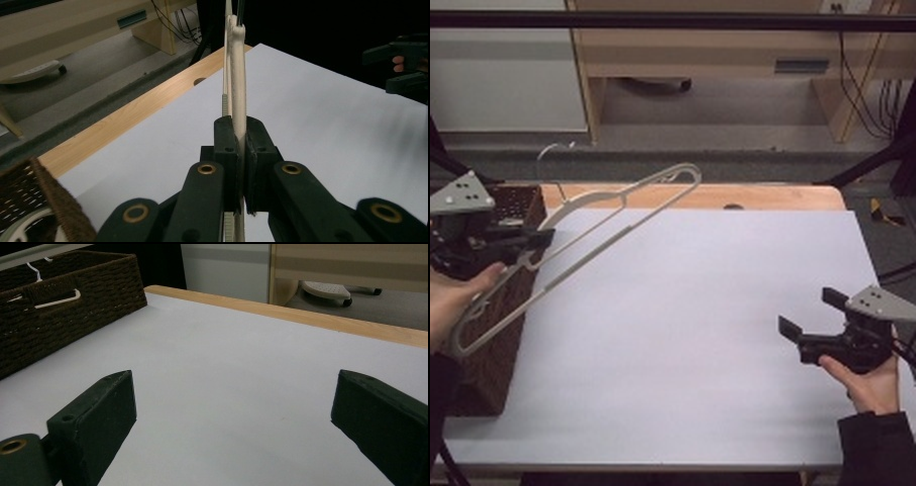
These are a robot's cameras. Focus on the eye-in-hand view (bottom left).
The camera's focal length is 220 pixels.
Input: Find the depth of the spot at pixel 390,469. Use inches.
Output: 2.8 in.
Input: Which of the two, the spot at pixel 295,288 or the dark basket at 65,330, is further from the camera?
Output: The spot at pixel 295,288.
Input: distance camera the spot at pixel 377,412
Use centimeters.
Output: 7.3 cm.
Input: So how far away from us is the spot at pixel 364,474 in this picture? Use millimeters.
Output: 194 mm.
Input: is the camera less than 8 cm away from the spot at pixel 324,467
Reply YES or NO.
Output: NO.
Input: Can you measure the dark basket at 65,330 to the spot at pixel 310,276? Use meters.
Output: 1.342 m.
